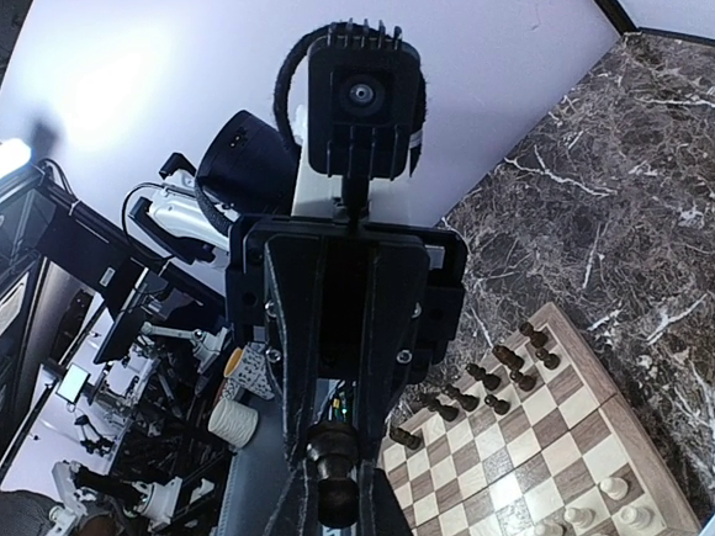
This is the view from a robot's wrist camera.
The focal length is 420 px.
pixel (63, 229) further from lens than pixel (598, 322)
Return a boolean. true
What's the distance to pixel (102, 185) from the camera position? around 0.757 m
please estimate depth for pixel (637, 134) around 0.454 m
Is pixel (174, 229) farther from the camera than pixel (449, 126)? Return a boolean. false
camera to pixel (693, 261) distance pls around 0.312 m
